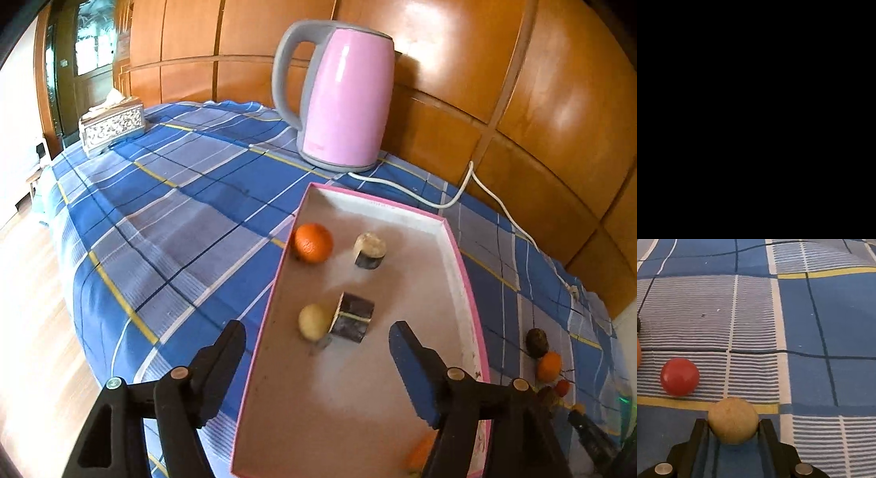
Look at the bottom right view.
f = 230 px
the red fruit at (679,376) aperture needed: 26mm
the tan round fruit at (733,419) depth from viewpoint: 112mm
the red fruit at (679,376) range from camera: 140mm
